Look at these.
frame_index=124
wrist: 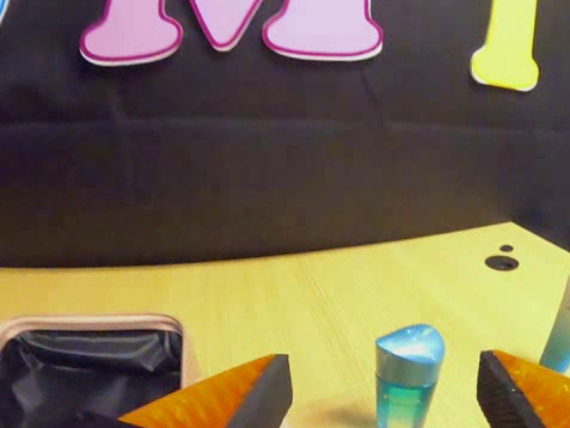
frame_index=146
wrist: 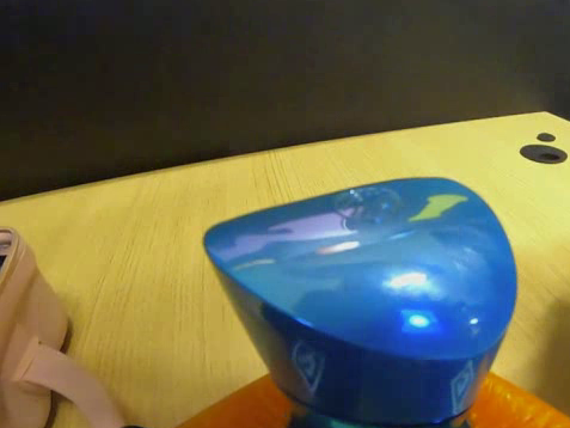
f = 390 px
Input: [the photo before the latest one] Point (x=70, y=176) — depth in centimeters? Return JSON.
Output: {"result_cm": 44.5}
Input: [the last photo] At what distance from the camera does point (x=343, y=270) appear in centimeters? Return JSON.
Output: {"result_cm": 6.5}
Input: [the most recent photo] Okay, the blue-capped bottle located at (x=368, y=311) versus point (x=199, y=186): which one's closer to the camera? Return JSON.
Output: {"result": "blue-capped bottle located at (x=368, y=311)"}
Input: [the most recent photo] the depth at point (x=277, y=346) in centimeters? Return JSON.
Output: {"result_cm": 7.0}
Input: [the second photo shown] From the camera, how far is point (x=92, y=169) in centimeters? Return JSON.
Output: {"result_cm": 38.6}
